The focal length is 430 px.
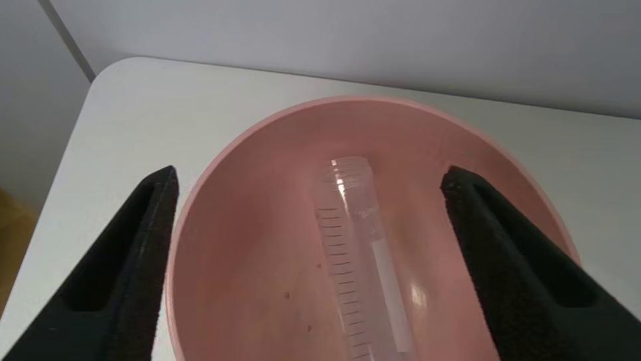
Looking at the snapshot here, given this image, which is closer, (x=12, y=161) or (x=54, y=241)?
(x=54, y=241)

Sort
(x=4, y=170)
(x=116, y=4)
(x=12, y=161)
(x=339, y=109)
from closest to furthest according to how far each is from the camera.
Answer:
(x=339, y=109) → (x=116, y=4) → (x=12, y=161) → (x=4, y=170)

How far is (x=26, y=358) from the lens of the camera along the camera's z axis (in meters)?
0.06

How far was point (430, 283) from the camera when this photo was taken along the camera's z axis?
0.702ft

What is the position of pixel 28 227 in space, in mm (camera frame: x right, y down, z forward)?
(-704, 112, 960)

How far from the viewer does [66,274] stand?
0.715 ft

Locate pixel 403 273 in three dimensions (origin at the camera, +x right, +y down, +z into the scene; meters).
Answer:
(0.041, 0.047, 0.217)

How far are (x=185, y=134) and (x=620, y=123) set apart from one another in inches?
10.69

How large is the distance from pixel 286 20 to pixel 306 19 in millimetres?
11

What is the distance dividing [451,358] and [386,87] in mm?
165

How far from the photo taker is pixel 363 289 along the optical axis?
0.21 meters

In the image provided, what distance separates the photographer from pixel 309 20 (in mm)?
234

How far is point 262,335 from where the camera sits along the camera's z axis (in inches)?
7.84

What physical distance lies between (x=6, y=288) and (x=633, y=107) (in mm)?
1135

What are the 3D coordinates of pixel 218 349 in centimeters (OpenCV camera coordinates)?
(-4.0, 6.7, 16.4)

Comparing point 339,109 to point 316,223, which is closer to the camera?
point 339,109

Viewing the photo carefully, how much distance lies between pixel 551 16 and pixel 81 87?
0.31 metres

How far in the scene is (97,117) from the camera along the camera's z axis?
25.5cm

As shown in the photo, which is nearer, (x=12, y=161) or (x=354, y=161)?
(x=354, y=161)

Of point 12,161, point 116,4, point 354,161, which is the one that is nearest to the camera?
point 354,161

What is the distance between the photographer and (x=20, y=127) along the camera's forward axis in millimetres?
433

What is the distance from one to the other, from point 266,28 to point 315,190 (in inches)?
3.93

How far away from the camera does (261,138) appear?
0.586ft
